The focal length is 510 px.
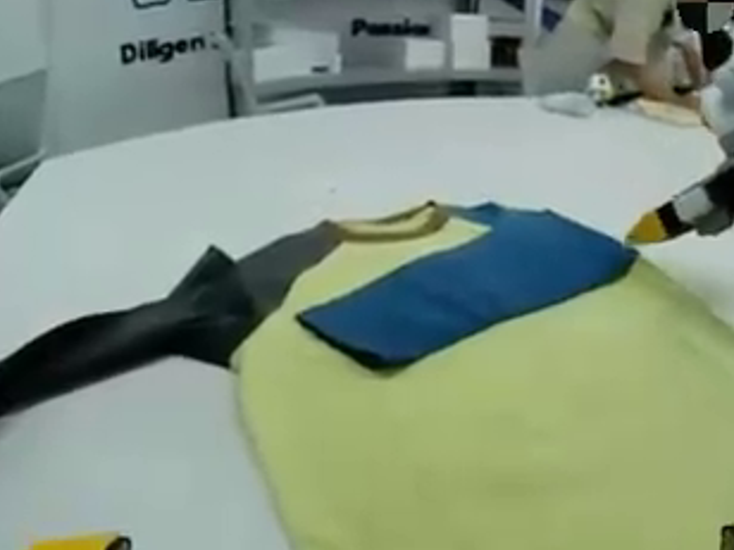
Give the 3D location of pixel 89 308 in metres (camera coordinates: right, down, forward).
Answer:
(-0.242, 0.024, 0.391)

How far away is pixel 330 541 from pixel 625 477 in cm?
15.2

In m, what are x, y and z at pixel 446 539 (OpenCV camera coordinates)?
(0.033, 0.118, 0.202)

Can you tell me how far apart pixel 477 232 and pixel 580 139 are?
0.54 m

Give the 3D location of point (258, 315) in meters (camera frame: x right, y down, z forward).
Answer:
(-0.080, 0.029, 0.364)

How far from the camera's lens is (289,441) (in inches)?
10.23

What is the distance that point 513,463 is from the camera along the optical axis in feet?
0.78

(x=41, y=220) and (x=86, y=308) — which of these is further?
(x=41, y=220)

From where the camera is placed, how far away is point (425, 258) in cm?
43.1

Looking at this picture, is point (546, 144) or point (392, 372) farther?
point (546, 144)

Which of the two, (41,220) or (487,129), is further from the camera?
(487,129)

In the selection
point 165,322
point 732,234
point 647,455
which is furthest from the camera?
point 732,234

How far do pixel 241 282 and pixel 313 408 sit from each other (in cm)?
16.3

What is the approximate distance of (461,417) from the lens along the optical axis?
267 mm

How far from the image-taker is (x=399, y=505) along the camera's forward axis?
22.0cm

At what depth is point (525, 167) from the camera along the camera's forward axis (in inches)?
27.15

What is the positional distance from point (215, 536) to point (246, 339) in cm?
15.4

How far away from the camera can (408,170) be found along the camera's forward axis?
67.9 centimetres

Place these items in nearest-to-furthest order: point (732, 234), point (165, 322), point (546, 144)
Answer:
1. point (165, 322)
2. point (732, 234)
3. point (546, 144)

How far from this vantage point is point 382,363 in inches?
12.24

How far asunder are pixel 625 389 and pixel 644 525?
101mm

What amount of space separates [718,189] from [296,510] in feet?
1.25

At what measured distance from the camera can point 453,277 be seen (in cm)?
39.9
